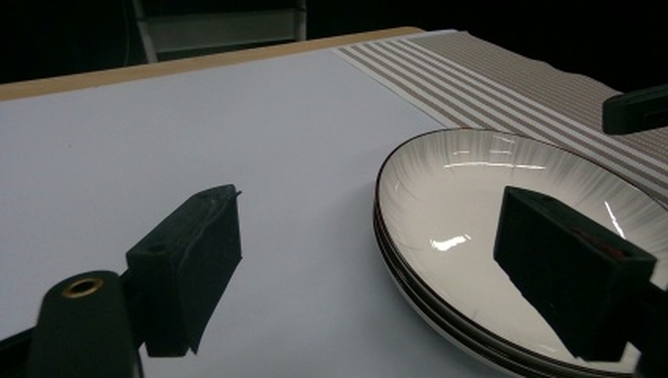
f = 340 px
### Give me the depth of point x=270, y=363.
About 17.2 cm

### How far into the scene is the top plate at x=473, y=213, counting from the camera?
About 24.8 cm

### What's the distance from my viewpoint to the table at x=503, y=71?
About 49.3 cm

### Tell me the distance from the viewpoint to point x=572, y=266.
About 7.2 cm

